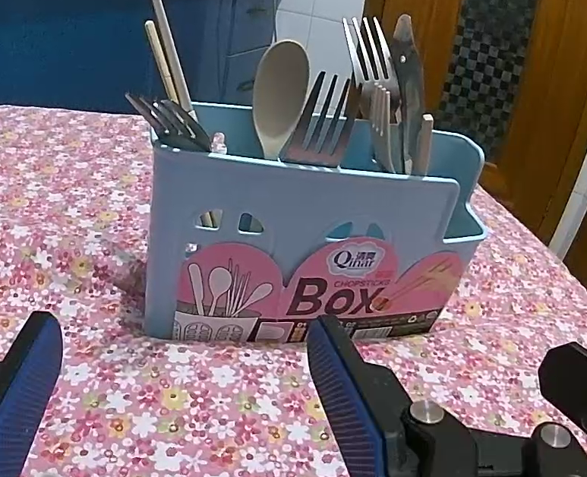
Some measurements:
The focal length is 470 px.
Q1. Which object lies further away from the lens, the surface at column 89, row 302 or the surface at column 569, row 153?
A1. surface at column 569, row 153

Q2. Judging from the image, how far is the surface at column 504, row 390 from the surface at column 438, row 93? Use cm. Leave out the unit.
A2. 133.2

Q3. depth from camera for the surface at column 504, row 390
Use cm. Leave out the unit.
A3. 25.0

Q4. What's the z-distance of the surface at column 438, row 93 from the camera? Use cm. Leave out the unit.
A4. 141.4

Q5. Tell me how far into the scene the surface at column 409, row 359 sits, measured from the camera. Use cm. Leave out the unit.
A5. 25.9

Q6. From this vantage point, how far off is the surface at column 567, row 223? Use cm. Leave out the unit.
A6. 145.4

